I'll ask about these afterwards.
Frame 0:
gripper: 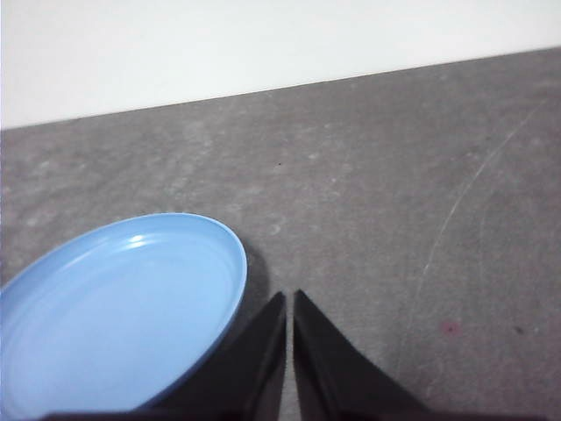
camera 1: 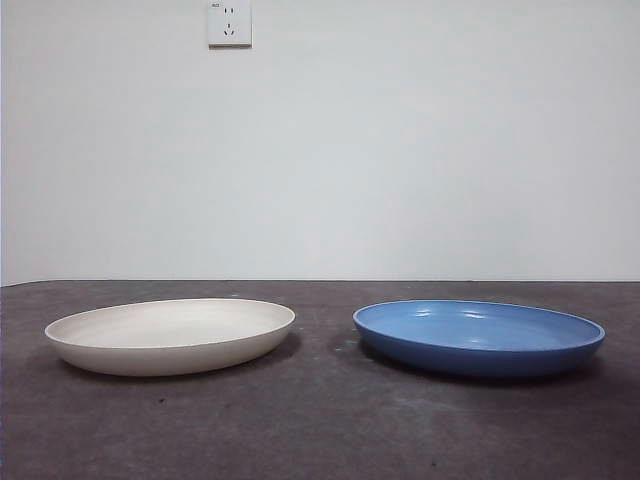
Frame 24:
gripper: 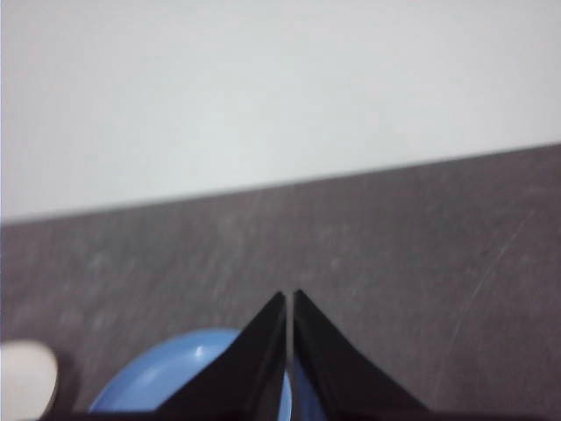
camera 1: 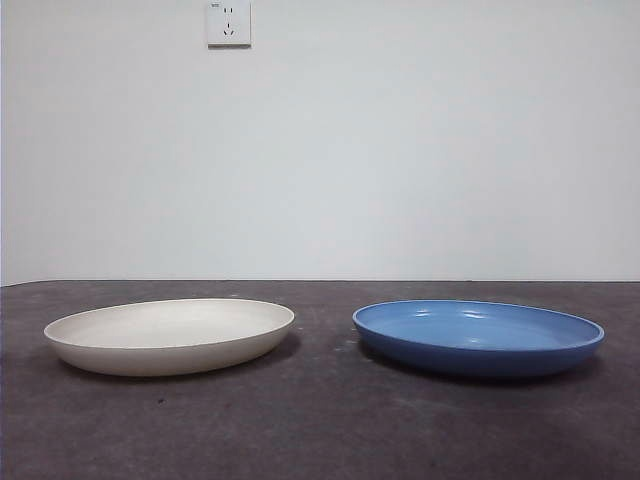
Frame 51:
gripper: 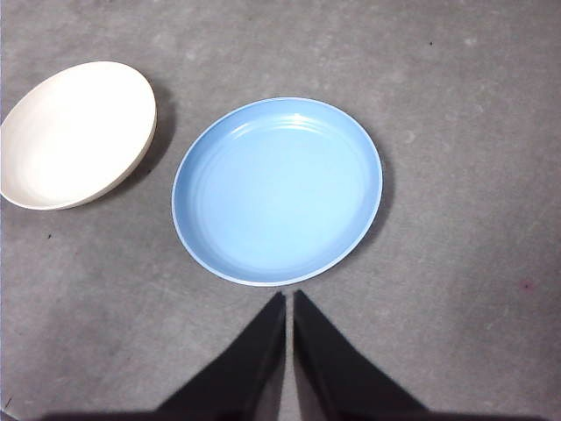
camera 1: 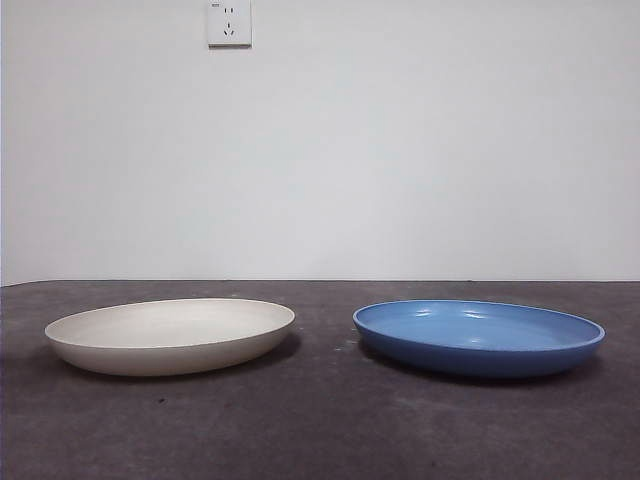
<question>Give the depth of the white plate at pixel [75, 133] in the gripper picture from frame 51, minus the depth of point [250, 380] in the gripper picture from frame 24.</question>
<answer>0.380 meters.</answer>
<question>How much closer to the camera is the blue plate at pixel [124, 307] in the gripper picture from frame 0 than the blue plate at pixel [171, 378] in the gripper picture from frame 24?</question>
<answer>0.118 meters.</answer>
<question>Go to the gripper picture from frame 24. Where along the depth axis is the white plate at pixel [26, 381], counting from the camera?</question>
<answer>0.447 meters.</answer>
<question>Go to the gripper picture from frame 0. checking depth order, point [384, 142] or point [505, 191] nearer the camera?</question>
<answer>Point [505, 191].</answer>
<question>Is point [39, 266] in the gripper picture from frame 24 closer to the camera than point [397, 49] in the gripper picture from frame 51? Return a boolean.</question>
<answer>False</answer>
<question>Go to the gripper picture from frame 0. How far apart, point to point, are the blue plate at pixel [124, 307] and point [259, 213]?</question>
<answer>0.145 meters.</answer>
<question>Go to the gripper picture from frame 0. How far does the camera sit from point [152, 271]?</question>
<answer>0.329 meters.</answer>
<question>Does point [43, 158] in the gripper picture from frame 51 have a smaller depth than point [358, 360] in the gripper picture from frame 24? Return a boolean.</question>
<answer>False</answer>
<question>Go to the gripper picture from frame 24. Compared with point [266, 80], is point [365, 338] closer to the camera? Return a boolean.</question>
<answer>True</answer>
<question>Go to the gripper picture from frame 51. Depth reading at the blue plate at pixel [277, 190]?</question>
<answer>0.391 meters.</answer>
